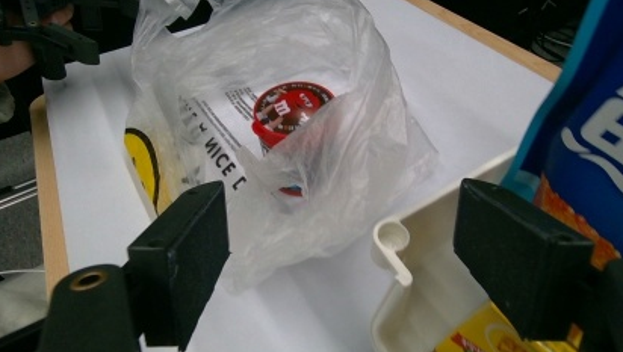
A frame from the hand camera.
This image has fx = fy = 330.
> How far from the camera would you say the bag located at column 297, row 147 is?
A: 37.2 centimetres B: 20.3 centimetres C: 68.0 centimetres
B: 20.3 centimetres
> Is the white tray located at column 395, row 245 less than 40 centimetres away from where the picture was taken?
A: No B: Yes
B: Yes
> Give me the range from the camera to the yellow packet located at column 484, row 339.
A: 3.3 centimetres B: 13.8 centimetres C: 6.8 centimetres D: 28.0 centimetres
B: 13.8 centimetres
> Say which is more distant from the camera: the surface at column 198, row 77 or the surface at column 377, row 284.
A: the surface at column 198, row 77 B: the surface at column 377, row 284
A: the surface at column 198, row 77
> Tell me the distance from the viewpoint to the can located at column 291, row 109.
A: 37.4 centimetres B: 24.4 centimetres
B: 24.4 centimetres
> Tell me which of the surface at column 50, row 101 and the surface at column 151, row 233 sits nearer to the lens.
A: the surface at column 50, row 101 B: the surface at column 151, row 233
B: the surface at column 151, row 233
